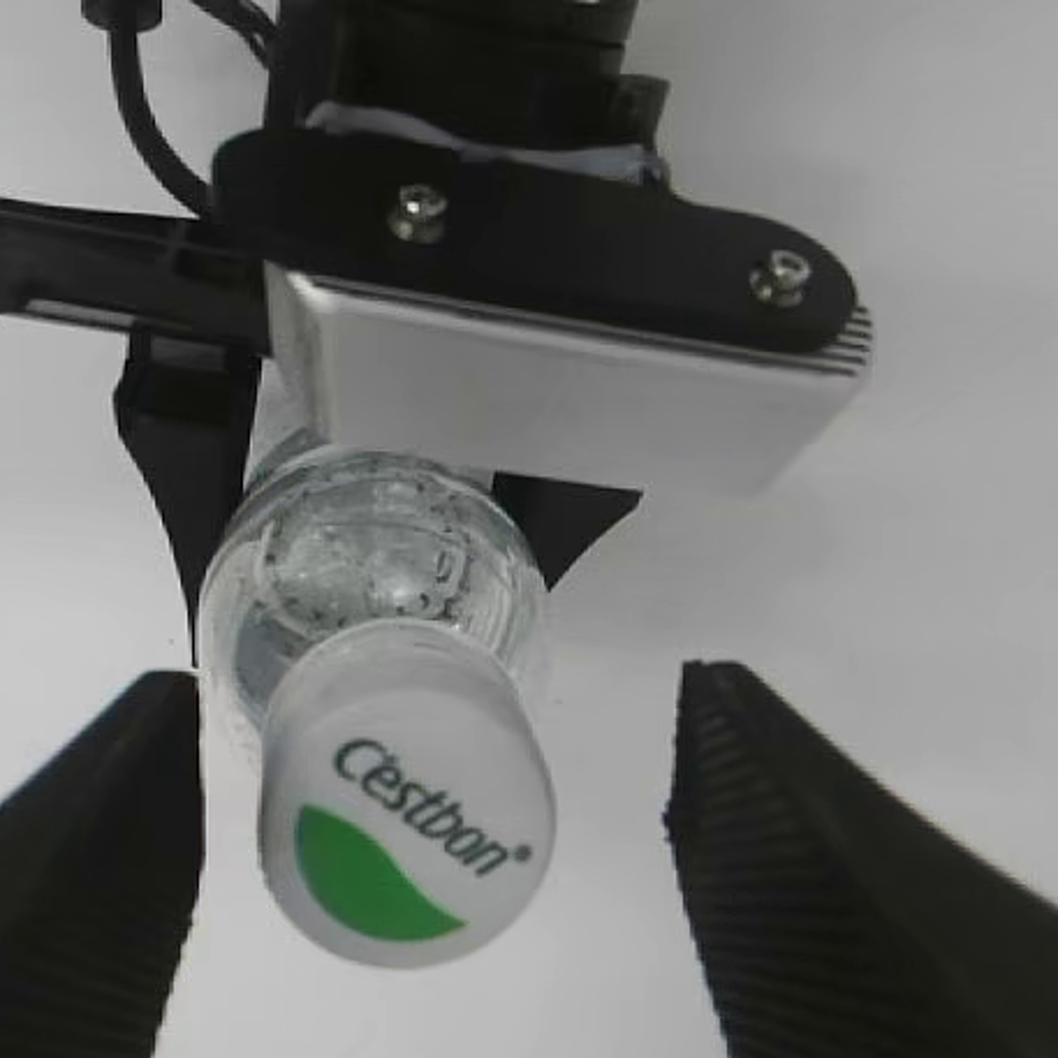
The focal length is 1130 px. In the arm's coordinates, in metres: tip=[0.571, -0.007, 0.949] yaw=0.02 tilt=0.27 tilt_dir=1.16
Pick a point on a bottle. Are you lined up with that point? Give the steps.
Bottle: pixel (369, 570)
Spot straight below the gripper: (447, 750)
Error right in the image ~ -0.004 m
Error up in the image ~ 0.006 m
Image right, in the arm's axes = (cos(yaw), sin(yaw)) = (cos(0.02), sin(0.02)) = (1.000, 0.020)
Image up, in the arm's axes = (-sin(yaw), cos(yaw)) = (-0.020, 1.000)
Move = error right * image right + error up * image up = -0.004 * (1.000, 0.020) + 0.006 * (-0.020, 1.000) = (-0.004, 0.006) m
Target = tip + move = (0.571, -0.007) + (-0.004, 0.006) = (0.567, -0.001) m
Length of the move = sqrt((-0.004)**2 + 0.006**2) = 0.007 m
Lined up (within 0.02 m)? 0.007 < 0.02, so yes
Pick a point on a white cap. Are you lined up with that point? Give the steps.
White cap: pixel (403, 823)
Spot straight below the gripper: (447, 750)
Error right in the image ~ -0.005 m
Error up in the image ~ -0.005 m
Image right, in the arm's axes = (cos(yaw), sin(yaw)) = (cos(0.02), sin(0.02)) = (1.000, 0.020)
Image up, in the arm's axes = (-sin(yaw), cos(yaw)) = (-0.020, 1.000)
Move = error right * image right + error up * image up = -0.005 * (1.000, 0.020) + (-0.005) * (-0.020, 1.000) = (-0.005, -0.005) m
Target = tip + move = (0.571, -0.007) + (-0.005, -0.005) = (0.566, -0.012) m
Length of the move = sqrt((-0.005)**2 + (-0.005)**2) = 0.007 m
Lined up (within 0.02 m)? 0.007 < 0.02, so yes
